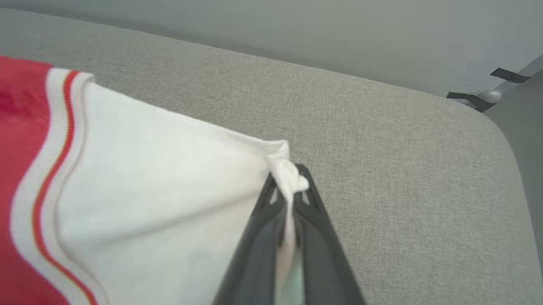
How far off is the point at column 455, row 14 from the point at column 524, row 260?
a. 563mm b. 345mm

b

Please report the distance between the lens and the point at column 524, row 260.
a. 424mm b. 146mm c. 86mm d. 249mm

d

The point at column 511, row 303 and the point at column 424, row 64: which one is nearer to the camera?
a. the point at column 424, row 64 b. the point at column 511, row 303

b

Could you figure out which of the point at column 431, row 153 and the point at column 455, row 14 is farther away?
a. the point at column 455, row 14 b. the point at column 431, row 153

a

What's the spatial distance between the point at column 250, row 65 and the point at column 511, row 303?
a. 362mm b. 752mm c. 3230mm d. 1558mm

a

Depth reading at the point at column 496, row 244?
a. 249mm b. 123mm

a

